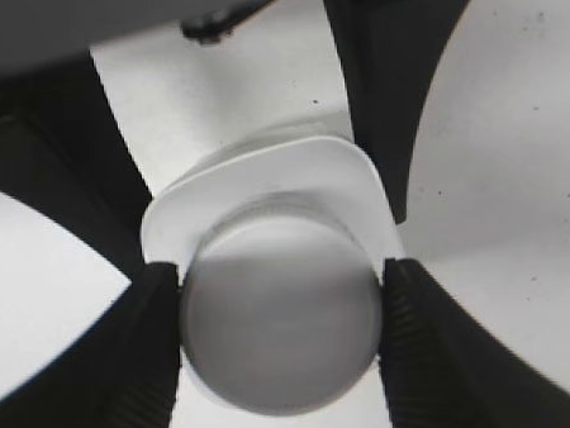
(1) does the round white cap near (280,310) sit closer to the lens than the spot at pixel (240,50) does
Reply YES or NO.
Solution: YES
